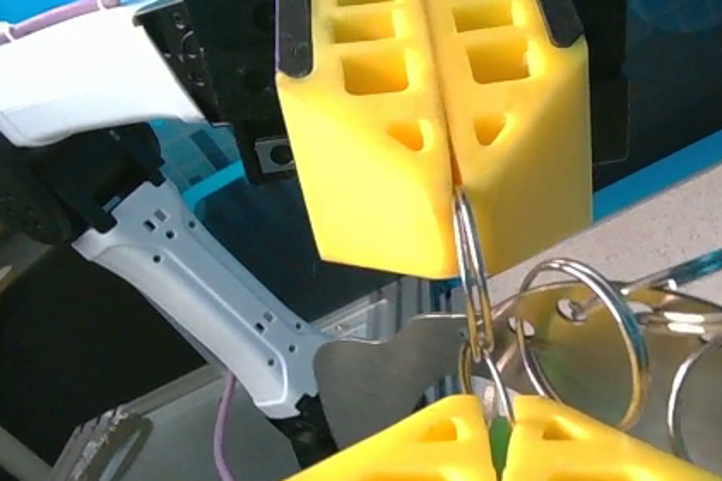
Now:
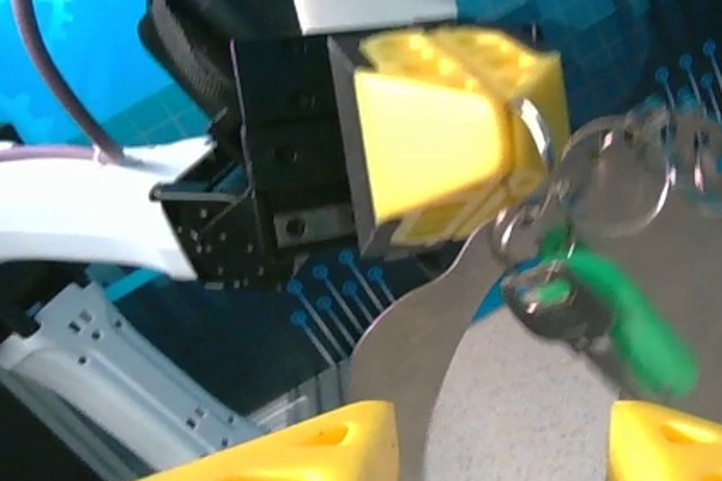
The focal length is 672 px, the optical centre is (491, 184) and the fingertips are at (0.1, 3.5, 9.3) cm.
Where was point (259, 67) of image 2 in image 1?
out of view
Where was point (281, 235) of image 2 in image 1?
[265, 161]
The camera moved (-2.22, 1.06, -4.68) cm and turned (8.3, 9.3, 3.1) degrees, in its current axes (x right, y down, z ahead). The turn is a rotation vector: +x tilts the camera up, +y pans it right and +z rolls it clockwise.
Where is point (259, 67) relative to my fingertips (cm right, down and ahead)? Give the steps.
Same point in image 1: out of view, so can't triangulate
Depth by eye ~ 18.8 cm
Right of the camera = (x - centre x) * depth / focal length = (259 - 491) * 18.8 / 672 = -6.5 cm
Down from the camera = (y - centre y) * depth / focal length = (67 - 184) * 18.8 / 672 = -3.3 cm
Offset = (right, down, depth) - fingertips = (-6.5, -3.3, 18.8) - (0.1, 3.5, 9.3) = (-6.6, -6.8, 9.5) cm
Between the fingers? no
